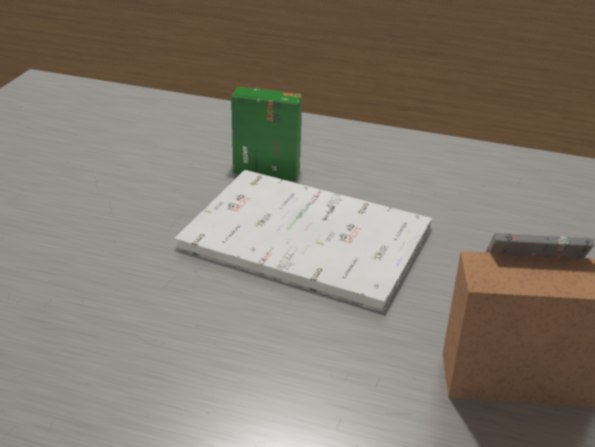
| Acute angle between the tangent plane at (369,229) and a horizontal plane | 0° |
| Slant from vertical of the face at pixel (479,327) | 0° |
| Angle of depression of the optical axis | 34° |
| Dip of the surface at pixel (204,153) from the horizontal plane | 0° |
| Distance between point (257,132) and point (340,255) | 15 centimeters |
